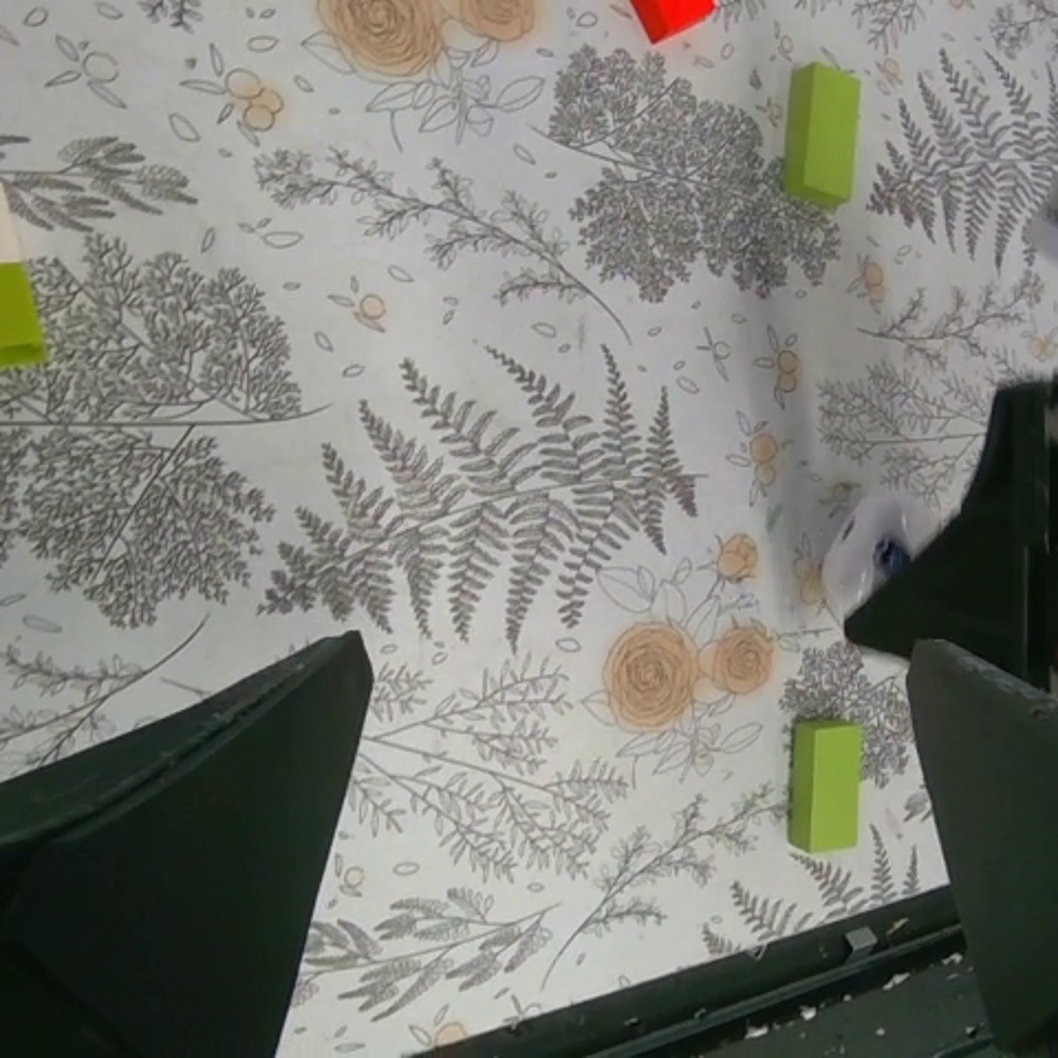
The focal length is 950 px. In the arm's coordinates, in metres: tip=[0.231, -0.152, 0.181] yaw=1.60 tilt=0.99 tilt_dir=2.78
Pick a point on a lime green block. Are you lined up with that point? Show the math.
Lime green block: pixel (821, 109)
Going straight down, the gripper lands at: (365, 605)
Gap right in the image ≈ 0.171 m
Gap up in the image ≈ 0.190 m
Image right, in the arm's axes = (cos(yaw), sin(yaw)) = (cos(1.60), sin(1.60)) = (-0.029, 1.000)
Image up, in the arm's axes = (-sin(yaw), cos(yaw)) = (-1.000, -0.029)
Move = gap right · image right + gap up · image up = 0.171 · (-0.029, 1.000) + 0.190 · (-1.000, -0.029) = (-0.195, 0.165) m
Target = tip + move = (0.231, -0.152) + (-0.195, 0.165) = (0.036, 0.013) m
Distance to move = √((-0.195)² + 0.165²) = 0.255 m
Lined up (within 0.02 m)? 0.255 ≥ 0.02, so no
